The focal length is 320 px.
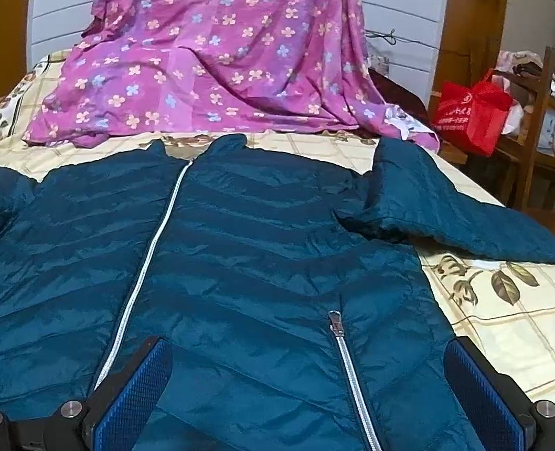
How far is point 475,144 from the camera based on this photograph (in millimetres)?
1005

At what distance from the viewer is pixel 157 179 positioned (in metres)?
0.453

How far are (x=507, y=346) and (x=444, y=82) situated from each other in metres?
1.340

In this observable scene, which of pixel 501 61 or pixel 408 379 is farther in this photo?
pixel 501 61

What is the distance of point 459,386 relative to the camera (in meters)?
0.085

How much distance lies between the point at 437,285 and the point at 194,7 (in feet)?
3.681

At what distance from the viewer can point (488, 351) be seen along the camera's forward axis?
0.248 m

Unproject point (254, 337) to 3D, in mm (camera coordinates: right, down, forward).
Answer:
(-17, 79, 219)

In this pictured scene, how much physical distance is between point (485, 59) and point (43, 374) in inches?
65.00

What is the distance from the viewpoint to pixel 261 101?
1031mm

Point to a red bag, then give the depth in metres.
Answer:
(473, 111), 1.008 metres

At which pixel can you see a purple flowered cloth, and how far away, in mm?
(227, 22), 942 mm

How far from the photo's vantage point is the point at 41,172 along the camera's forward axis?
1.832ft

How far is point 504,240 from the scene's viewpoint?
1.281ft

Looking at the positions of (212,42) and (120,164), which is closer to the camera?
(120,164)

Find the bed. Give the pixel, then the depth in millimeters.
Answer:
(536,336), 260 millimeters

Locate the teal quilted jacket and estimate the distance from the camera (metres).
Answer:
[248,294], 0.256 metres

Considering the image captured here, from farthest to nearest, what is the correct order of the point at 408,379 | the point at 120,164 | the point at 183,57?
1. the point at 183,57
2. the point at 120,164
3. the point at 408,379

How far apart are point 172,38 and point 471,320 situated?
3.792 ft

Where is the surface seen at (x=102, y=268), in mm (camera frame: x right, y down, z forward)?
(-168, 38, 275)

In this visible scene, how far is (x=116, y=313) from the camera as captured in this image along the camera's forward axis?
23.3cm
